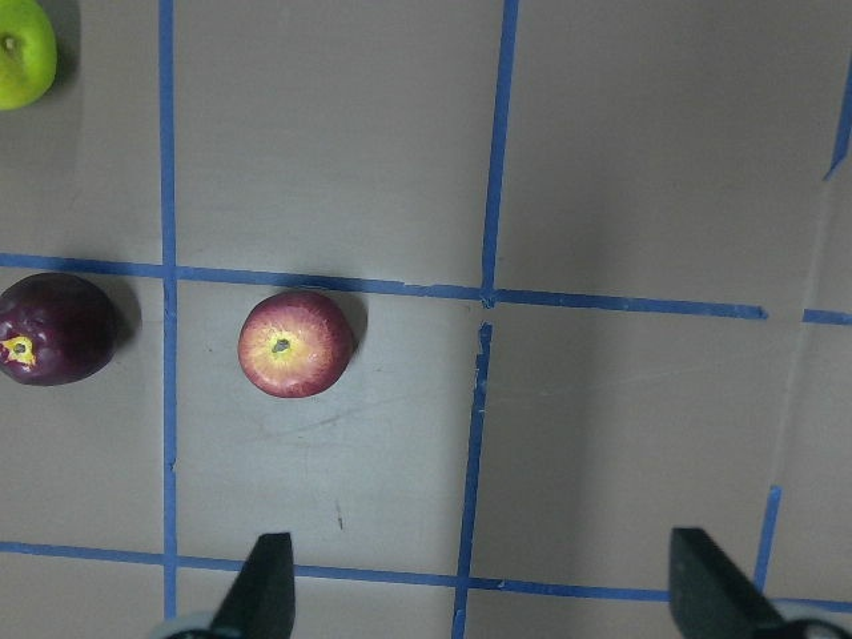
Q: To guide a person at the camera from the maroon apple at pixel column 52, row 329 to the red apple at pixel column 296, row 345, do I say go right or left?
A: Right
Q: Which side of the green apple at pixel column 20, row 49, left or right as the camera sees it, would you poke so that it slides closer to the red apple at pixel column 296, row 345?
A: Left
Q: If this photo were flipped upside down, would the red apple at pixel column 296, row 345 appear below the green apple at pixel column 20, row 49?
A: No
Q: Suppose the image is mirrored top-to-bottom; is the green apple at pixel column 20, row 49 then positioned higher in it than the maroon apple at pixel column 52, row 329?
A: No
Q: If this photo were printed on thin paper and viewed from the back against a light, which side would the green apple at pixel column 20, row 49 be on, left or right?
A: Right
